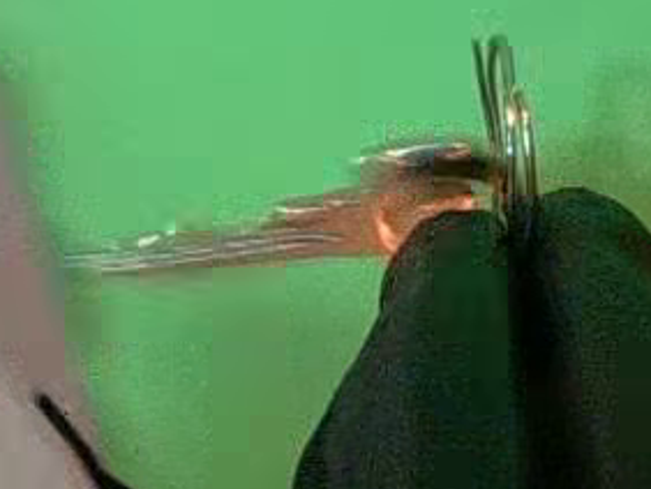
(1) point (x=446, y=478) further than 30 mm from cam
Format: JSON
Solution: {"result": true}
(2) Between point (x=391, y=211) and point (x=645, y=395), which is further from where the shot was taken? Format: JSON
Solution: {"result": "point (x=391, y=211)"}
(3) Find the real distance, not the image one, between point (x=645, y=395) and point (x=446, y=478). Report lengths in millimeters. Format: JSON
Solution: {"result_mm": 16}
(4) Does point (x=522, y=217) lie beyond 60 mm of the camera? Format: JSON
Solution: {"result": true}
